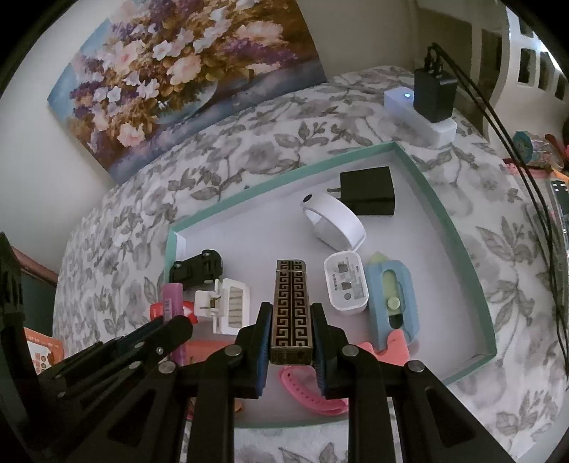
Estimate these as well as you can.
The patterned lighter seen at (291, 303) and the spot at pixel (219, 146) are 33 cm apart.
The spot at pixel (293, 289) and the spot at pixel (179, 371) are 8 cm apart.
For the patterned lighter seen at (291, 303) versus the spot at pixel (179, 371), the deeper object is the patterned lighter seen at (291, 303).
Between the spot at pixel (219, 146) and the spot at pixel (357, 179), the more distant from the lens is the spot at pixel (219, 146).
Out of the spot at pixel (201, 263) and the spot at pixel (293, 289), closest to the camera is the spot at pixel (293, 289).
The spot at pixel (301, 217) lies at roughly 23 cm from the camera.
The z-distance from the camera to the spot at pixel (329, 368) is 7 cm.
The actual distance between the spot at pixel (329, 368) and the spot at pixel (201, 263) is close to 19 cm.
